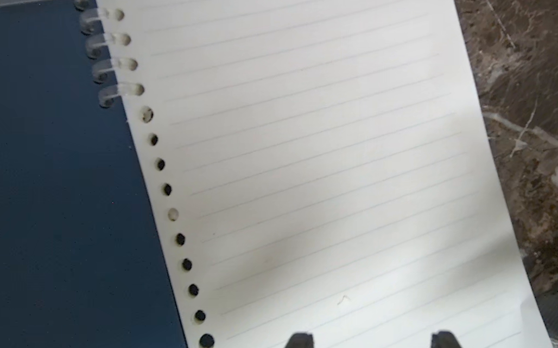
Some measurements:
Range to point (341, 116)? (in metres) 0.163m
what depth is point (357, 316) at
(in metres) 0.160m
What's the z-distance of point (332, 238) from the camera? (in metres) 0.162m
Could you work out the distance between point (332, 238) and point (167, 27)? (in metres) 0.109m
